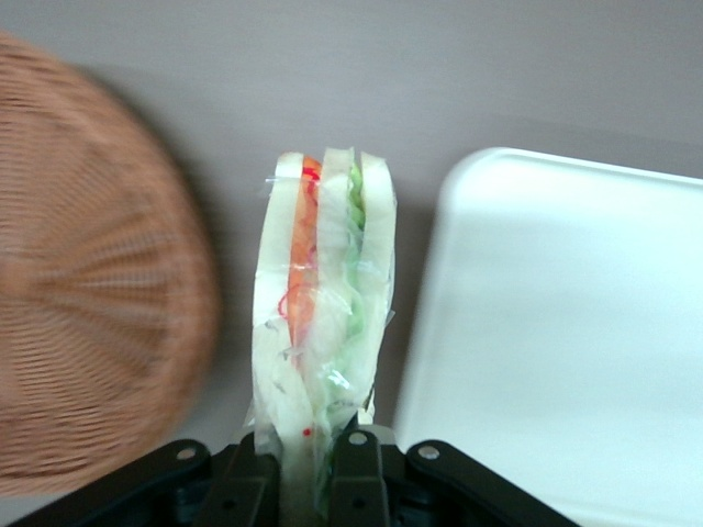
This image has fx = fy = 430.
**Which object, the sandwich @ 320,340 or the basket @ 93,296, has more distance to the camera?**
the basket

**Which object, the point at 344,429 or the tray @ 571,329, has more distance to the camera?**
the tray @ 571,329

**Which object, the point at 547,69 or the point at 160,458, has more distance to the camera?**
the point at 547,69

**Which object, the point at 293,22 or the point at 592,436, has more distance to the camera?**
the point at 592,436

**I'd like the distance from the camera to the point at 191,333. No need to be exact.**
25 cm

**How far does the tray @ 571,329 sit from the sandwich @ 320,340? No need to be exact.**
23 cm

